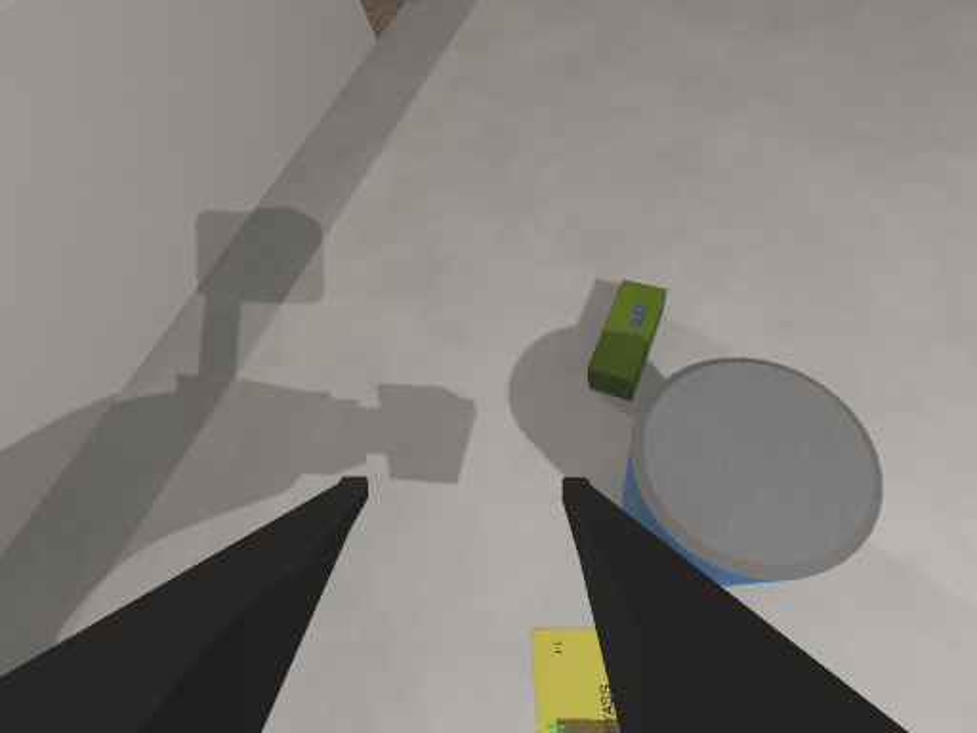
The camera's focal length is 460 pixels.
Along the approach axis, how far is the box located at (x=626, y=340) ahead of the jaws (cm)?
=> 11.7 centimetres
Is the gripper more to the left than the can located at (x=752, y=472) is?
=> Yes
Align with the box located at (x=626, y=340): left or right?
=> Right
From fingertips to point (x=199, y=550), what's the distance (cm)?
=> 24.2 centimetres
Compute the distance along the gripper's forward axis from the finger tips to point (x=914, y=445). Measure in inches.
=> 3.1 inches
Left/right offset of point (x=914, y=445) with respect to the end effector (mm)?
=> Right 224 millimetres
